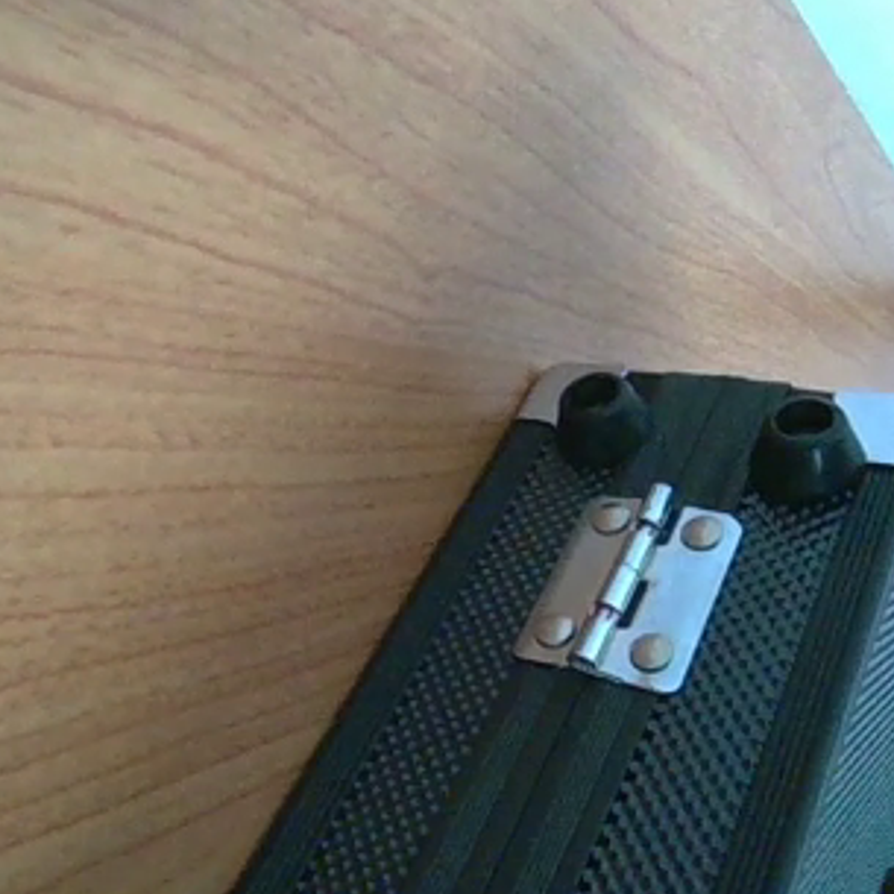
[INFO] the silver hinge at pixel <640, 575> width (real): 2 cm
